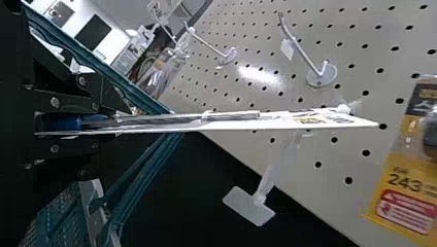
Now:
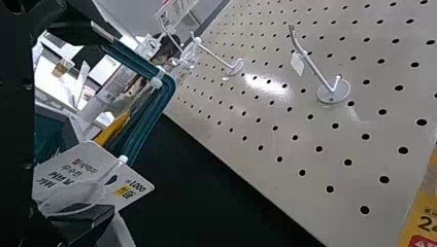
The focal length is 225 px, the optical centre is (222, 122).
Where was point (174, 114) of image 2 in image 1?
[171, 103]
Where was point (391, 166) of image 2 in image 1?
[372, 141]
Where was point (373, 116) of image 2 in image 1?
[357, 97]
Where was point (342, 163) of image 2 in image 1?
[329, 140]
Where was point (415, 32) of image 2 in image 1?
[396, 18]
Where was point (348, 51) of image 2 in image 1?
[335, 38]
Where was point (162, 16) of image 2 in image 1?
[154, 8]
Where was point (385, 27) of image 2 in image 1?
[369, 14]
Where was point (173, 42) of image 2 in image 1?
[167, 33]
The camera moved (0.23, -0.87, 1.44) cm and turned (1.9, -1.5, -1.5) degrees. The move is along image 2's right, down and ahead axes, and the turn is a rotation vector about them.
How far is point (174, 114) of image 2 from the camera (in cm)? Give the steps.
In image 1: (171, 103)
Lens distortion: small
Corrected for the turn = (171, 103) rotated by (-1.9, 1.5, 1.5) degrees = (178, 109)
Parallax in y = 109 − 114 = -5 px, too small to triangulate
Estimated depth ≈ 41.1 cm
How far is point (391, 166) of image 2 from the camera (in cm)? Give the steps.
In image 1: (372, 141)
Lens distortion: small
Corrected for the turn = (372, 141) rotated by (-1.9, 1.5, 1.5) degrees = (381, 153)
Parallax in y = 153 − 166 = -13 px
Pixels from centre = 153 − 122 = 31 px
Depth = (focal length × move down − pixels from centre × move ahead) / parallax = (225 × (-0.87) − 31 × 1.44) / (-13) = (-195.75 − 44.64) / (-13) = -240.39 / (-13) = 18.5 cm
